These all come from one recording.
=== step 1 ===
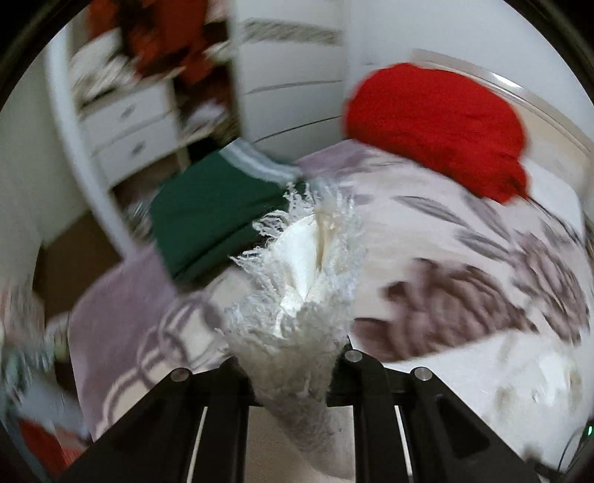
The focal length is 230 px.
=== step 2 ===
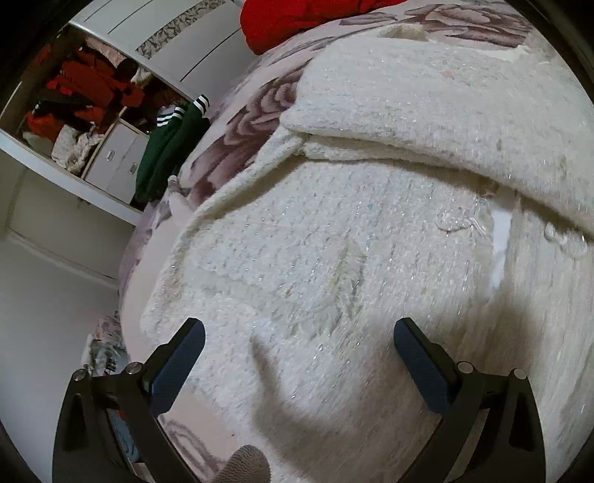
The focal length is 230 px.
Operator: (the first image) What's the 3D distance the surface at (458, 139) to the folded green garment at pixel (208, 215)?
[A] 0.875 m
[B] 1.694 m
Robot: A
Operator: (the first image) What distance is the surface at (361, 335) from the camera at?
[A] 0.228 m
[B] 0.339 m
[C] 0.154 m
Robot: B
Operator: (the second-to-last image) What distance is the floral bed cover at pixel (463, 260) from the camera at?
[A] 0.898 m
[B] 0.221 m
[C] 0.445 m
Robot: C
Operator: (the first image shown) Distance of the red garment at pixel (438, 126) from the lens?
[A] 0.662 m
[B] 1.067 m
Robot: A
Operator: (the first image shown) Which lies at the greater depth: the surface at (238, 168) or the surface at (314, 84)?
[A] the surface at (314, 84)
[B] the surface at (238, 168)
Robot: A
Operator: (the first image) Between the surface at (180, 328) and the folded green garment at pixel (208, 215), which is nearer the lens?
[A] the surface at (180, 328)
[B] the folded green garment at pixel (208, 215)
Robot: A
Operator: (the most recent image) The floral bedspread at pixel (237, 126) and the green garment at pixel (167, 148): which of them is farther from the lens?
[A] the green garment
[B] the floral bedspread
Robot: A
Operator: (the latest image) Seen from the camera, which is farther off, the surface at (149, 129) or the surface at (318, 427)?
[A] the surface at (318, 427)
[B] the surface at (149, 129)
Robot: B
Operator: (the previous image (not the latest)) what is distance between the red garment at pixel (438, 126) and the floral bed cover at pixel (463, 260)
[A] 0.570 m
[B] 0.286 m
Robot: A
